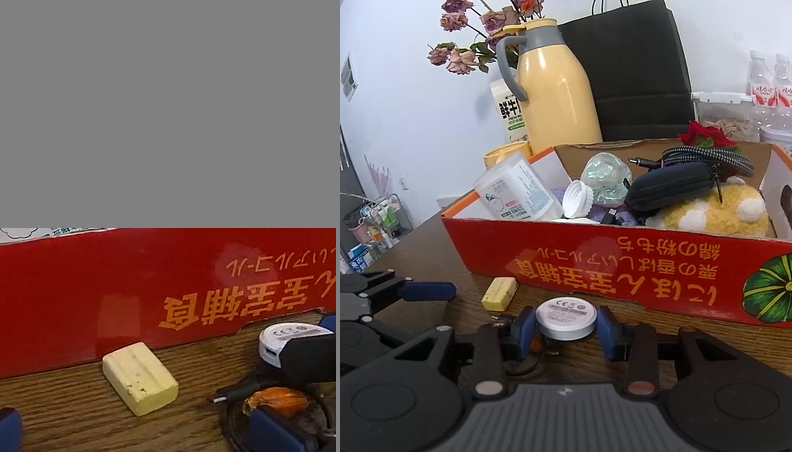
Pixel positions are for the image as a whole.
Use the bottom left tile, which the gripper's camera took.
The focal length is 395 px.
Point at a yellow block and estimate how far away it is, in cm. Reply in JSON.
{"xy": [140, 379], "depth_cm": 16.8}
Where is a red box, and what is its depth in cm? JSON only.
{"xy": [192, 283], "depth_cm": 17.5}
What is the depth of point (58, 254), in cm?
14.8
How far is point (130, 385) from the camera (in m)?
0.17
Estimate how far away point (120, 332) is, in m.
0.18
